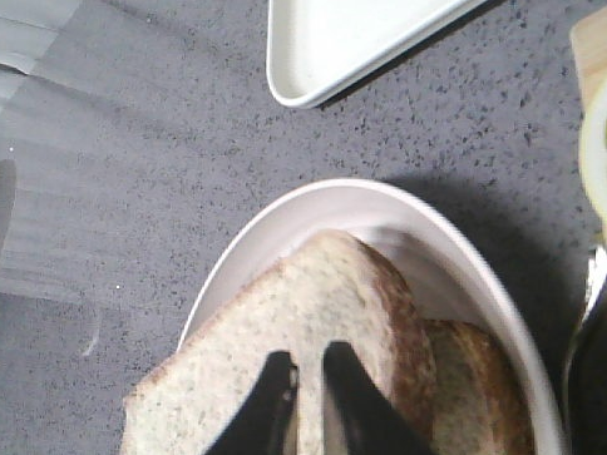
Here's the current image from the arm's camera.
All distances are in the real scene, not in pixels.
Measure how far pixel <326, 381> and pixel <178, 272> are from each other.
Answer:
About 27.6 centimetres.
Distance of pixel <178, 272> from the lens?
Answer:
About 36.9 centimetres.
Pixel <324, 397> is how far from the camera?
Answer:
About 10.9 centimetres.
What's the range from the camera to pixel <326, 381>?
Answer:
About 10.4 centimetres.
Please give distance of pixel <439, 270> from pixel <552, 187>.
Answer:
About 4.3 centimetres.
